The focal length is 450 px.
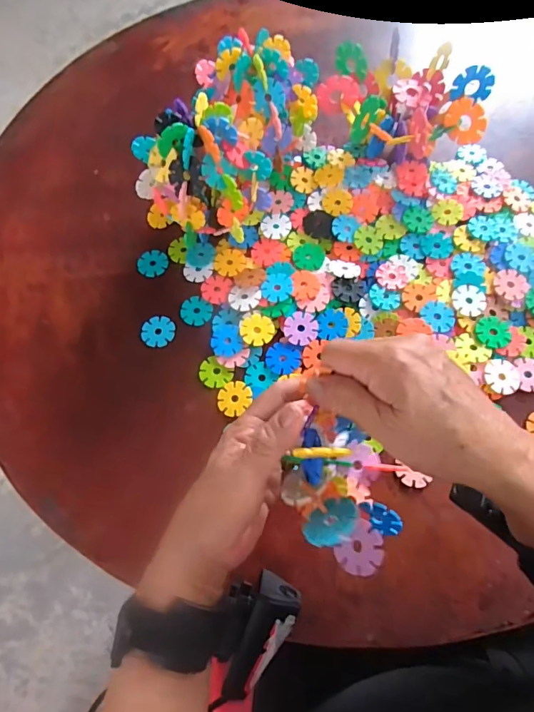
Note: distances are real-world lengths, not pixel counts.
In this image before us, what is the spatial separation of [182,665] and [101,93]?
0.607 m

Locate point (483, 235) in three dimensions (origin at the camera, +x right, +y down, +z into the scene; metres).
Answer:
(0.215, -0.120, 0.450)

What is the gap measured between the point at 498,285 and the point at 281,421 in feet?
0.956

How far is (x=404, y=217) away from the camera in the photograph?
46.4cm

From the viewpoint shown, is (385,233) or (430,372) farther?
(385,233)

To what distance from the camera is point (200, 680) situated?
0.269 meters

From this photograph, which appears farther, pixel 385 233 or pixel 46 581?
pixel 46 581

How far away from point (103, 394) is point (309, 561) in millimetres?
228

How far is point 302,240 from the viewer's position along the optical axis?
466 millimetres

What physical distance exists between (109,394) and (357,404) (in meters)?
0.253

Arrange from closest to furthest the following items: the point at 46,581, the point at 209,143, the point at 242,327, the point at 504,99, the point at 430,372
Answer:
the point at 430,372
the point at 209,143
the point at 242,327
the point at 504,99
the point at 46,581

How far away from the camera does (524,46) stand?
0.555m

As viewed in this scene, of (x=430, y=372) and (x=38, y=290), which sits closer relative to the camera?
(x=430, y=372)

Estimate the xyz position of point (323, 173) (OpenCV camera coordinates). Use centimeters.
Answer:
(6.1, -19.5, 48.6)

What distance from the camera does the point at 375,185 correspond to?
48.1 cm

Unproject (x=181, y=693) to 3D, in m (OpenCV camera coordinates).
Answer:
(-0.048, 0.192, 0.257)

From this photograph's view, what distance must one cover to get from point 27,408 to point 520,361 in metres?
0.445

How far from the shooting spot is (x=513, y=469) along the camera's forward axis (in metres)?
0.220

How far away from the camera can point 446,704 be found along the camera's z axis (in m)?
0.268

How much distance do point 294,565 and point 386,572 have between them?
0.071 metres

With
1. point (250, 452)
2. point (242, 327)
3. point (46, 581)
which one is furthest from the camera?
point (46, 581)

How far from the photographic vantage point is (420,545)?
0.354 meters

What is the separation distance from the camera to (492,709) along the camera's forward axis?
25.1cm
